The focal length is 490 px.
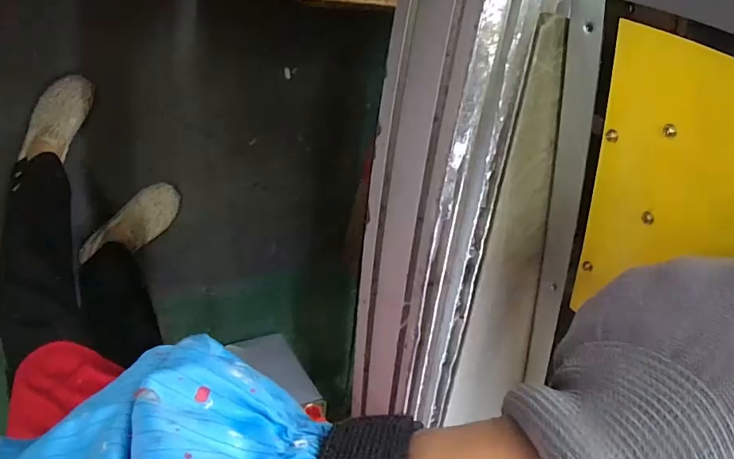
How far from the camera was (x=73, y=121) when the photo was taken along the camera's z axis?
72.4 cm

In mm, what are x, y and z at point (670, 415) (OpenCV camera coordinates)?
(74, 45, 97)

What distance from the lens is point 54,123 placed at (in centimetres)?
69.2

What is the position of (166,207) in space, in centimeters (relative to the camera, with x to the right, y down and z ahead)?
(-39.5, -5.3, 90.6)

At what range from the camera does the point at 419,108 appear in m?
0.274

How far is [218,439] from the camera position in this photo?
0.396 feet

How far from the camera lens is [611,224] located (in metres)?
0.278

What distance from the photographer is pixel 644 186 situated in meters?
0.244

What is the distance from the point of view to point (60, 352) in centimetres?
40.8

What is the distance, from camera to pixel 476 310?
0.331 metres

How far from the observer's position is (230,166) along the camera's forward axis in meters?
1.000
